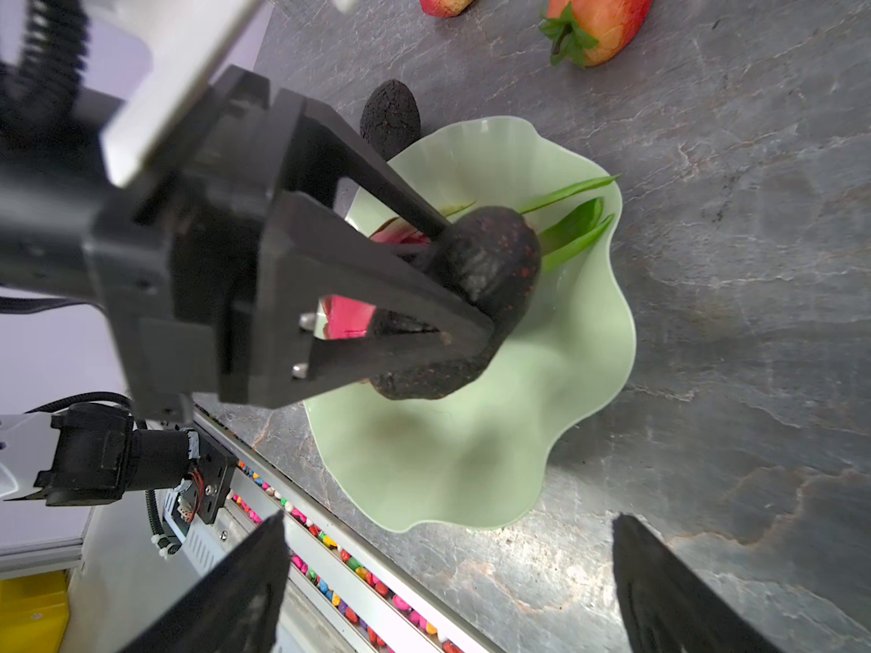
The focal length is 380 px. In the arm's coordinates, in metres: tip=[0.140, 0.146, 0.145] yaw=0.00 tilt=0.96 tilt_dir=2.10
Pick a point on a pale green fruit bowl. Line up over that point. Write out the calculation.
Pale green fruit bowl: at (449, 459)
Going straight down, the gripper lands at: (594, 493)
Error right in the image ≈ -0.075 m
Error up in the image ≈ 0.017 m
Image right, in the arm's axes = (cos(yaw), sin(yaw)) = (cos(0.00), sin(0.00)) = (1.000, 0.000)
Image up, in the arm's axes = (-sin(yaw), cos(yaw)) = (0.000, 1.000)
Move = error right × image right + error up × image up = -0.075 × (1.000, 0.000) + 0.017 × (0.000, 1.000) = (-0.075, 0.017) m
New position = tip + move = (0.140, 0.146) + (-0.075, 0.017) = (0.065, 0.163) m
Length of the move = √((-0.075)² + 0.017²) = 0.077 m
Lined up to begin with (within 0.02 m)? 0.077 ≥ 0.02, so no
